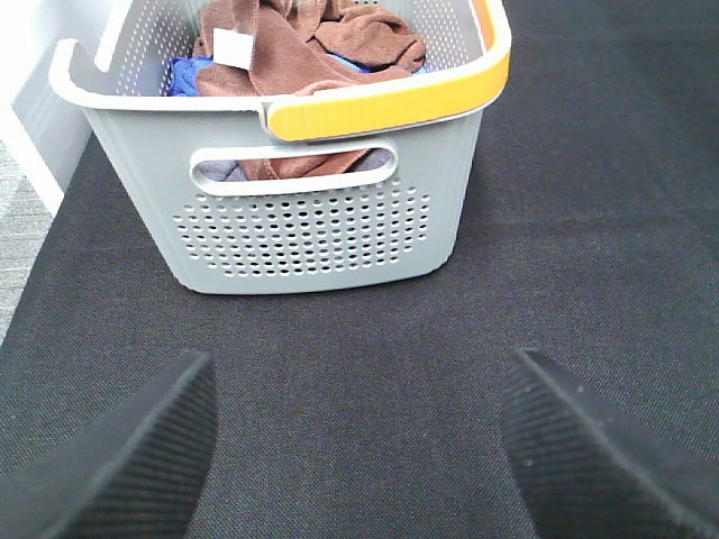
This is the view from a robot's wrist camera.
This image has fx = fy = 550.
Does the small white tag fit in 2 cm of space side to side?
no
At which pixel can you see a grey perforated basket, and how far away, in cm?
<316, 225>, 37 cm
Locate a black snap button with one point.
can't see any black snap button
